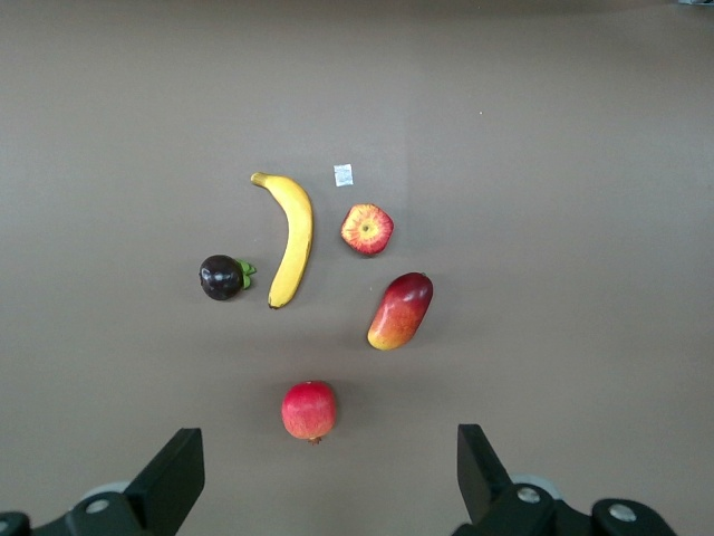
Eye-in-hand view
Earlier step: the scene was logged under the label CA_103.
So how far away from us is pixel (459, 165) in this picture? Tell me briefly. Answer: Looks like 62.5 centimeters.
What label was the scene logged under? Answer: CA_103
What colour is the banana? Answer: Yellow
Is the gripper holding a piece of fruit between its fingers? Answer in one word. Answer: No
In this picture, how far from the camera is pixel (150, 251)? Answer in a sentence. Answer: I'd estimate 62.1 centimeters.
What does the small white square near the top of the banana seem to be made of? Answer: Paper or thin card
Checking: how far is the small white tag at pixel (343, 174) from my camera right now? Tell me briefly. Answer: 62.1 centimeters or so.
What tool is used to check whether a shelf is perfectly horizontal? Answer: A spirit level
